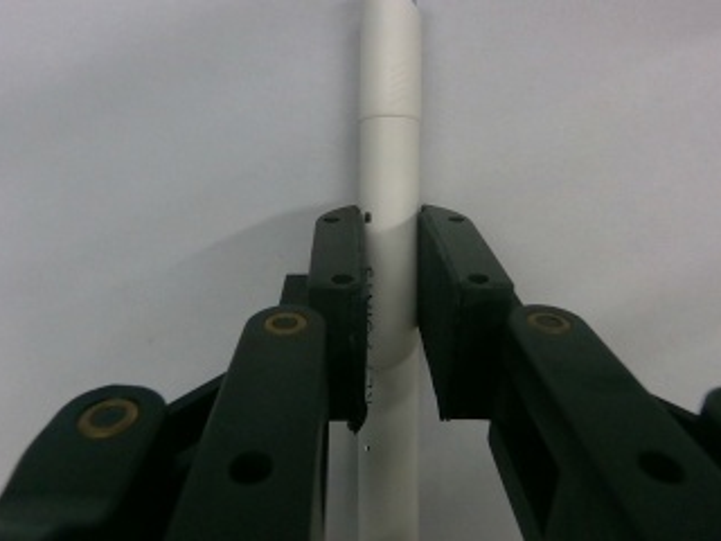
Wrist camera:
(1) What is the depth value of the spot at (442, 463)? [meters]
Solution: It's roughly 0.113 m from the lens.
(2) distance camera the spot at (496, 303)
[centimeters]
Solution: Its depth is about 7.3 cm.
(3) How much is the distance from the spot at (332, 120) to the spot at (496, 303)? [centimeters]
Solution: The distance is about 5.9 cm.
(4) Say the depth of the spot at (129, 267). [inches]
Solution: Looks like 4.3 in.
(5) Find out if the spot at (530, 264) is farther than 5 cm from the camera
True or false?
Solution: true
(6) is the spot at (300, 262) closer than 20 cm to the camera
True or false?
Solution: true
